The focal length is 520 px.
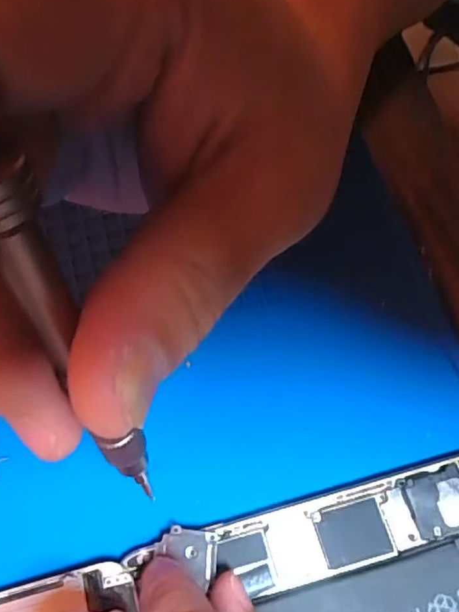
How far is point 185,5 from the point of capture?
80mm

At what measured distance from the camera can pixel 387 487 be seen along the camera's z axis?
0.598 ft

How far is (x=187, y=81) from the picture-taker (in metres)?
0.088

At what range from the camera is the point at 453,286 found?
0.223 metres

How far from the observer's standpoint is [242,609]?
0.491ft

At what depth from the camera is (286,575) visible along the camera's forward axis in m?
0.170

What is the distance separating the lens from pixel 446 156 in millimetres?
246

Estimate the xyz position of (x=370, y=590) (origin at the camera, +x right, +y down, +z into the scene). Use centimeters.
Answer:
(4.3, 9.0, 17.1)

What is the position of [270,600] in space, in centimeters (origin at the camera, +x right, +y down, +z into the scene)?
(1.1, 9.3, 16.7)

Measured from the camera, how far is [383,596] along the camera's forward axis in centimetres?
17.1

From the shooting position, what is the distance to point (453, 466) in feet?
0.614

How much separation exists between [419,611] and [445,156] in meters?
0.183

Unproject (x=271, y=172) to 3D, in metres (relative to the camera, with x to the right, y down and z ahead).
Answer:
(0.007, -0.026, 0.104)
